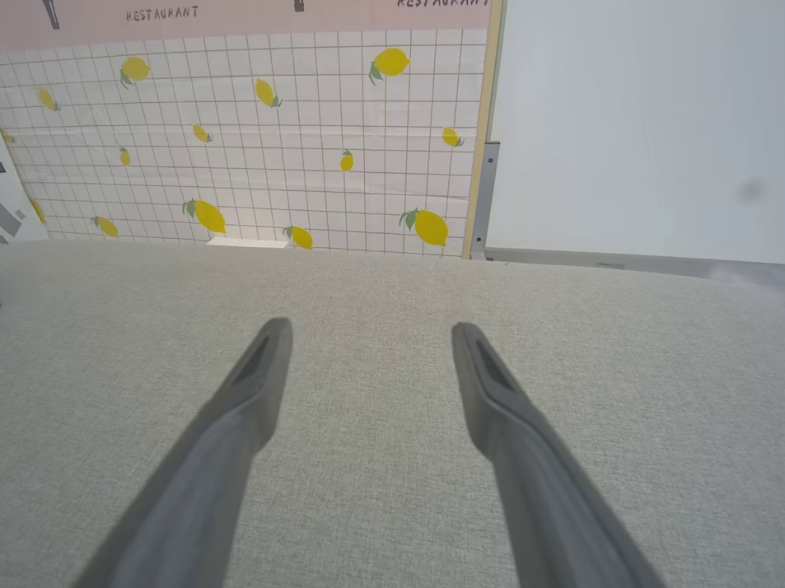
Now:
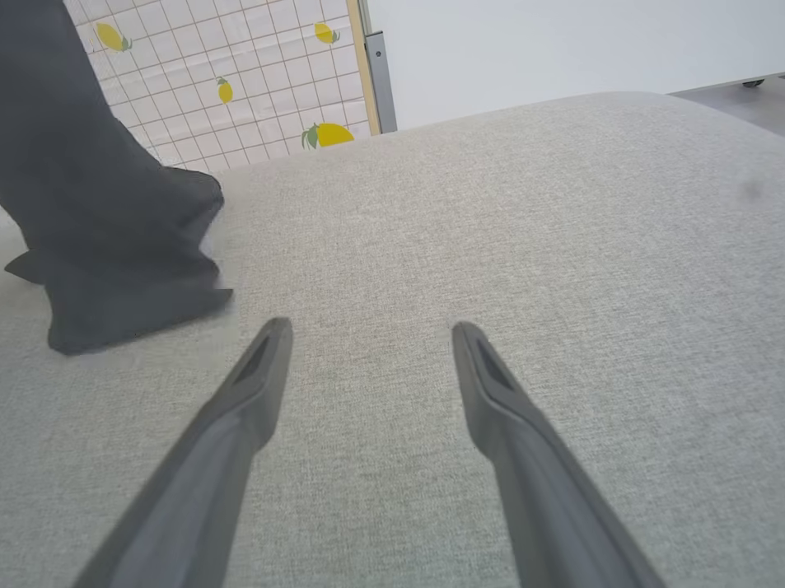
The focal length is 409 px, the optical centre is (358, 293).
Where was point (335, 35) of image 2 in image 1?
[459, 141]
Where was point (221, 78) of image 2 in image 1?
[347, 150]
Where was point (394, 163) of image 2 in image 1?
[514, 311]
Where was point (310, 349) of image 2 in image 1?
[434, 501]
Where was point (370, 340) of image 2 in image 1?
[490, 511]
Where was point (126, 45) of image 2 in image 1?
[276, 103]
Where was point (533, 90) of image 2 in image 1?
[628, 227]
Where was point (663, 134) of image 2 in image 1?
[775, 361]
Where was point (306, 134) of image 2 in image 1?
[405, 215]
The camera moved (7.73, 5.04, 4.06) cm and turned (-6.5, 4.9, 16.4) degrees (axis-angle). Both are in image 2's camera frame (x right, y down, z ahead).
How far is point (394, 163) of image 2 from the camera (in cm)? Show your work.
Match in image 1: (514, 311)
Lens distortion: small
Without the rotation = (514, 311) rotated by (6.5, -4.9, -16.4) degrees = (469, 226)
Disparity in x = 469 − 394 = 75 px
Pixels from centre = 469 − 358 = 111 px
Depth = (focal length × move right − pixels from centre × move ahead) ÷ disparity = (409 × 7.73 − 111 × 4.06) ÷ 75 = (3161.57 − 450.66) ÷ 75 = 2710.91 ÷ 75 = 36.1 cm
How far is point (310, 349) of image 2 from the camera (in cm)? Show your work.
Match in image 1: (434, 501)
Lens distortion: small
Without the rotation = (434, 501) rotated by (6.5, -4.9, -16.4) degrees = (442, 420)
Disparity in x = 442 − 310 = 132 px
Pixels from centre = 442 − 358 = 84 px
Depth = (focal length × move right − pixels from centre × move ahead) ÷ disparity = (409 × 7.73 − 84 × 4.06) ÷ 132 = (3161.57 − 341.04) ÷ 132 = 2820.53 ÷ 132 = 21.4 cm
